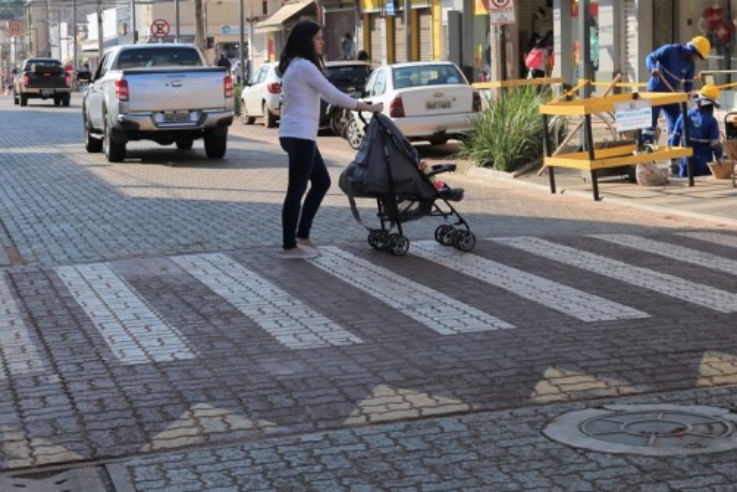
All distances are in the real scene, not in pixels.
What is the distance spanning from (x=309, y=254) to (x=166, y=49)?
13.0 meters

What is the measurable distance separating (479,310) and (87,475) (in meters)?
3.71

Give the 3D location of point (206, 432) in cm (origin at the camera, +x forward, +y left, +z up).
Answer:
(687, 75, -86)

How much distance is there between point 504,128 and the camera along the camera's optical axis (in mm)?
19861

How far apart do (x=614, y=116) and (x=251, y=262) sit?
628 centimetres

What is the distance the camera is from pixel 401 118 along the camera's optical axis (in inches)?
928

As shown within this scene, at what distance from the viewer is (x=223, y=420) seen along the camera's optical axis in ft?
23.2

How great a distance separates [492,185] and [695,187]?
283 cm

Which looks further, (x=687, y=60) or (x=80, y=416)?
(x=687, y=60)

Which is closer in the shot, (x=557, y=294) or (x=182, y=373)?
(x=182, y=373)

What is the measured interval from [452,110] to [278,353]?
15776mm

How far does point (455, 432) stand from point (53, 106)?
48177mm

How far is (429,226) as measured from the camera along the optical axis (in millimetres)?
13765

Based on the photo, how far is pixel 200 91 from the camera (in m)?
22.8

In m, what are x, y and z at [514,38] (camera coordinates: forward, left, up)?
(37.54, -3.75, 5.32)

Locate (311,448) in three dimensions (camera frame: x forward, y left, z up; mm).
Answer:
(6550, 247, -889)

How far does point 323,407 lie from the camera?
722 centimetres

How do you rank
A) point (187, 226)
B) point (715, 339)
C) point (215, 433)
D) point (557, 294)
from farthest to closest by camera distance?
point (187, 226), point (557, 294), point (715, 339), point (215, 433)

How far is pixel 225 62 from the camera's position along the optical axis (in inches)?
2101

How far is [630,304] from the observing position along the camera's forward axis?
31.4 ft

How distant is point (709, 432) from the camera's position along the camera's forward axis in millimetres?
6514

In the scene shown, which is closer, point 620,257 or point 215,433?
point 215,433

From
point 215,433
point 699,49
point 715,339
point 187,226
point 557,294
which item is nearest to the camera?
point 215,433
